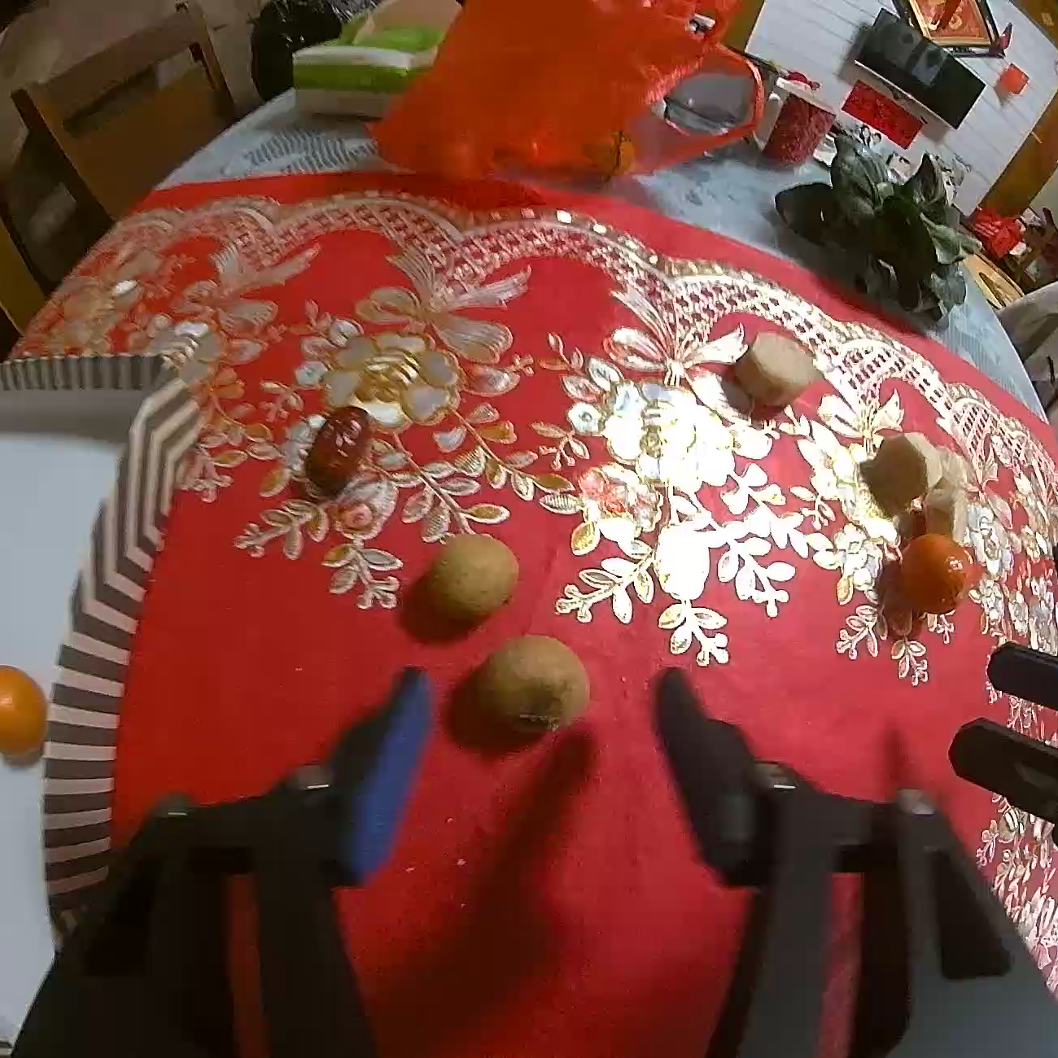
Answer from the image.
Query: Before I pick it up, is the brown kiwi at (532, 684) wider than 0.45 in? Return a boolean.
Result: true
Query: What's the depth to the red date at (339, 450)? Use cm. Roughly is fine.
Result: 15 cm
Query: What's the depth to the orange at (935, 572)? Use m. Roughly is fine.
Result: 0.15 m
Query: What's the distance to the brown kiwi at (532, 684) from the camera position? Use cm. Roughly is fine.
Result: 12 cm
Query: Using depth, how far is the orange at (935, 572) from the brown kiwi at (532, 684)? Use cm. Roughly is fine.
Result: 16 cm
